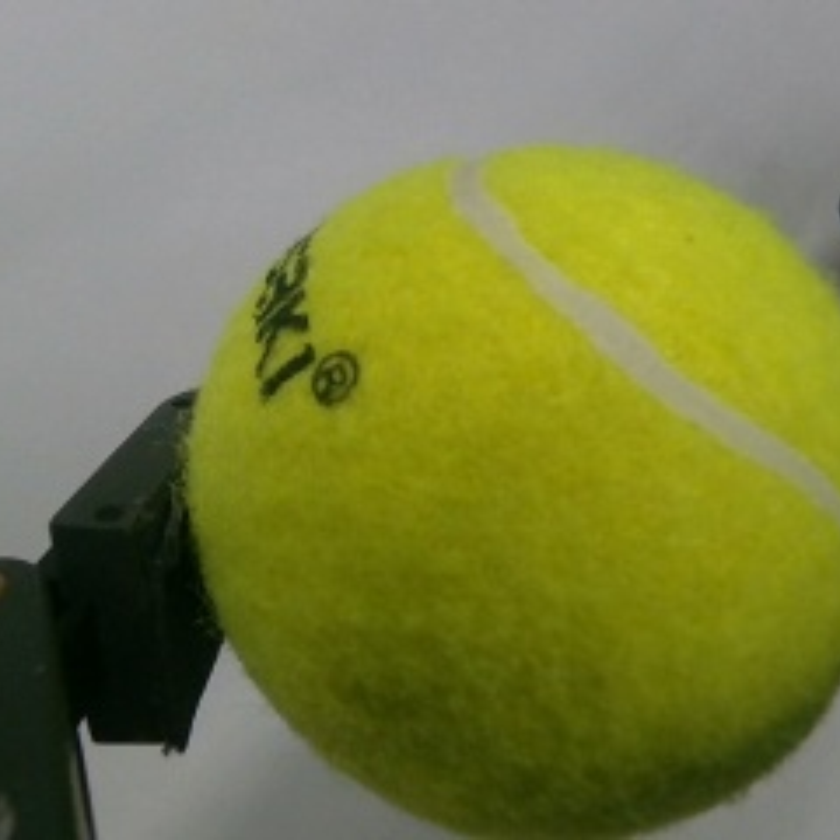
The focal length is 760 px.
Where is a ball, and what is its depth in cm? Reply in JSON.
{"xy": [544, 477], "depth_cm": 4.1}
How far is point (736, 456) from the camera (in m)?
0.04
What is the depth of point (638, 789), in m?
0.05
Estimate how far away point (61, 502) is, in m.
0.19
